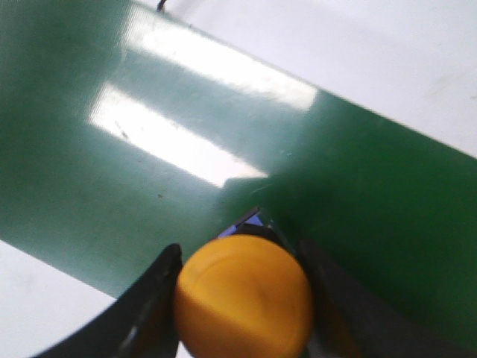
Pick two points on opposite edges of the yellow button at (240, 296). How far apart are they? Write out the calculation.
Real span: about 3.4 cm
Edge pixels: (175, 296), (311, 296)
Span in pixels = 311 - 175 = 136 px
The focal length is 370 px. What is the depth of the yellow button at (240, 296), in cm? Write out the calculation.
Distance = focal length * real span / span in pixels = 370 * 3.4 / 136 = 9.2 cm
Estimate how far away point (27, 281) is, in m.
0.275
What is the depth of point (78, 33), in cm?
20.7
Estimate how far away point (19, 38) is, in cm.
20.9
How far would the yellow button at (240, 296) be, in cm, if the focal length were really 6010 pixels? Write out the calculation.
Distance = focal length * real span / span in pixels = 6010 * 3.4 / 136 = 150.2 cm
